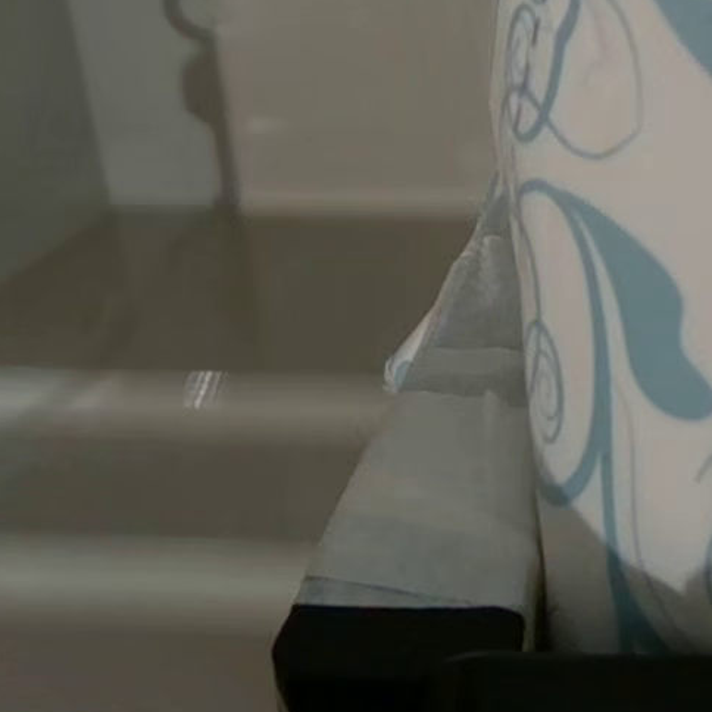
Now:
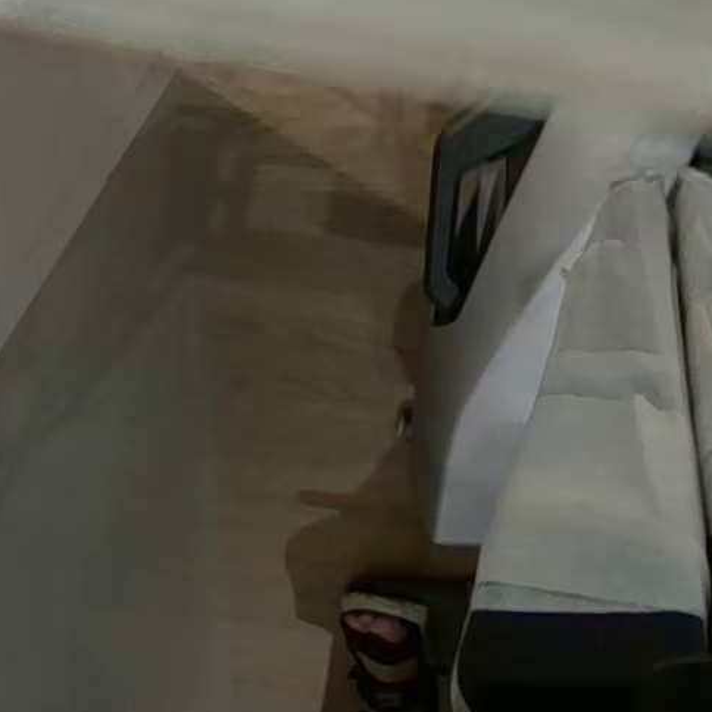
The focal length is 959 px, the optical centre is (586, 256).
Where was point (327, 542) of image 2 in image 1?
out of view
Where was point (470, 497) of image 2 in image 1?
out of view
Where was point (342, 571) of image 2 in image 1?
out of view
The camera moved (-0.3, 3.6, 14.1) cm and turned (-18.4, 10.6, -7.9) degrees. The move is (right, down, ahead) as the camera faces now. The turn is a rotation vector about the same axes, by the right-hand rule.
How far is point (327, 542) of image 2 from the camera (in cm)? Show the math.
Same point in image 1: out of view, so can't triangulate
Depth by eye ≈ 115.3 cm
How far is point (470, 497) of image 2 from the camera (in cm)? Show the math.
Same point in image 1: out of view, so can't triangulate
Depth by eye ≈ 72.8 cm
